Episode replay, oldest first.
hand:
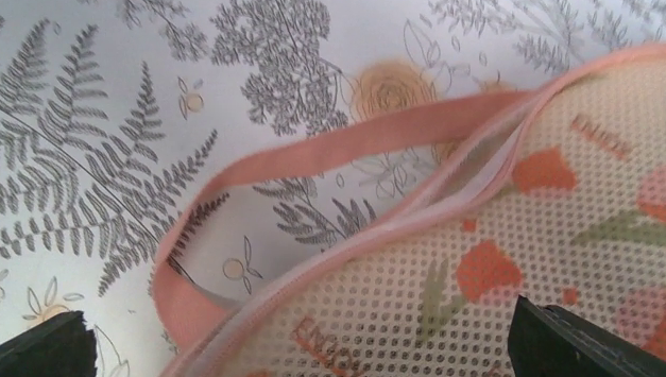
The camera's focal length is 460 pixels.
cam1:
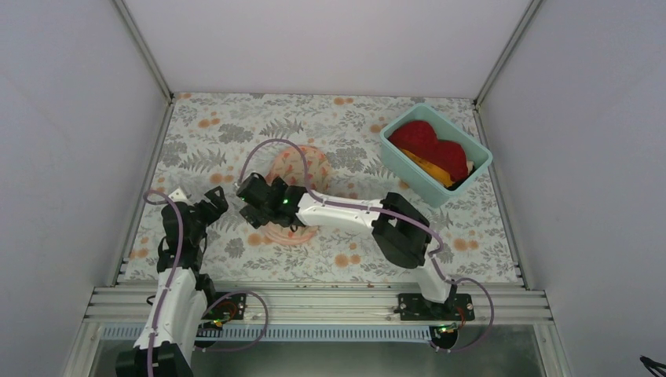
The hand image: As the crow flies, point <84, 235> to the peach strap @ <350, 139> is 4.6 inches.
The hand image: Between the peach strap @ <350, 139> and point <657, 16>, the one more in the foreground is the peach strap @ <350, 139>.
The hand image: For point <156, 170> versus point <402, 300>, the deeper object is point <156, 170>.
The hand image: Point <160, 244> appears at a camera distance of 7.0 inches.
